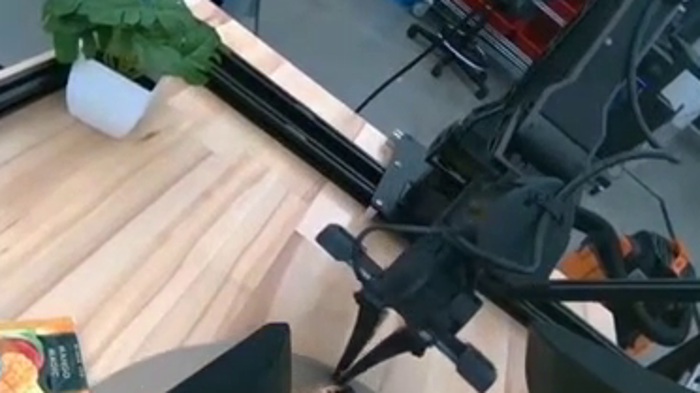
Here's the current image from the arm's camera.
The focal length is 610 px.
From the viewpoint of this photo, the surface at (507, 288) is 72.2cm away.
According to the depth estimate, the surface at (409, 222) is 70.4cm from the camera.
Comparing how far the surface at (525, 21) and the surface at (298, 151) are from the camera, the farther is the surface at (525, 21).
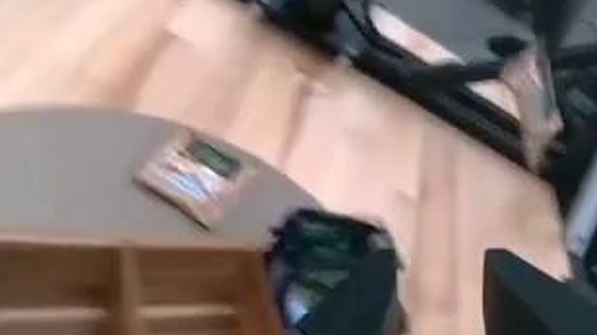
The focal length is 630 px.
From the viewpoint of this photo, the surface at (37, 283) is 34.1cm away.
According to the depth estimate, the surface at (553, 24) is 37.8cm from the camera.
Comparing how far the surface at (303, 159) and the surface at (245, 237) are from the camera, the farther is the surface at (303, 159).
